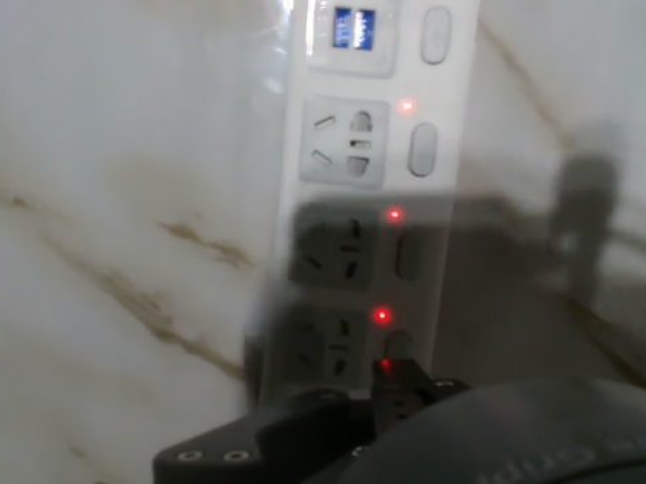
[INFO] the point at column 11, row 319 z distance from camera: 11.0 inches
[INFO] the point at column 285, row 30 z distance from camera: 10.1 inches
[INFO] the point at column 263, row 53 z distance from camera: 10.2 inches
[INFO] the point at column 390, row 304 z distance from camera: 9.9 inches
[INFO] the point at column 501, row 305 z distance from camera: 11.2 inches
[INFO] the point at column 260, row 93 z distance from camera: 10.3 inches
